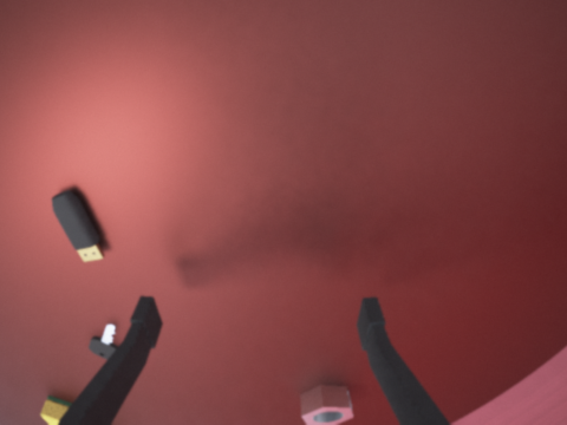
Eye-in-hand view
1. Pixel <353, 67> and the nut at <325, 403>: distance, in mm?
I'd say 222 mm.
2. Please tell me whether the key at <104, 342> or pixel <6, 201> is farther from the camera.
The key at <104, 342> is further.
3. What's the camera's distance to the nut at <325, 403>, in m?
About 0.213 m.
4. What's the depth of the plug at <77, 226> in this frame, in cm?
Its depth is about 13.7 cm.
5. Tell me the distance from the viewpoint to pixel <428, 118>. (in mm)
That's 124 mm.
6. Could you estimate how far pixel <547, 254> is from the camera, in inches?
6.6 in.
